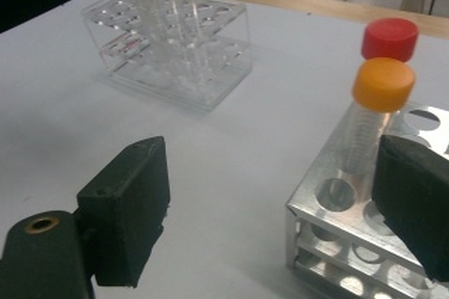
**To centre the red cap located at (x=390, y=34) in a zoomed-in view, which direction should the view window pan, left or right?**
Right

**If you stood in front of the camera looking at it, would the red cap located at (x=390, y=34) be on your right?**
No

